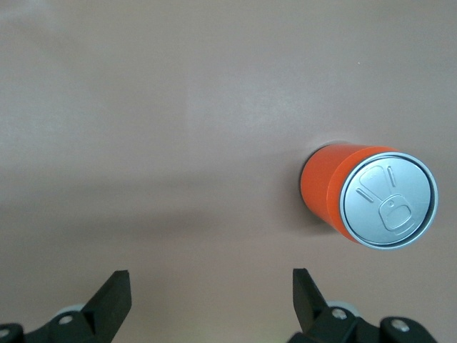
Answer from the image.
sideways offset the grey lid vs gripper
Right 27.9 centimetres.
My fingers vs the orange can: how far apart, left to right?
Right 25.5 centimetres.
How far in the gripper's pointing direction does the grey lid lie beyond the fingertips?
Around 29.2 centimetres.
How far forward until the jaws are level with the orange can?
Around 29.2 centimetres.
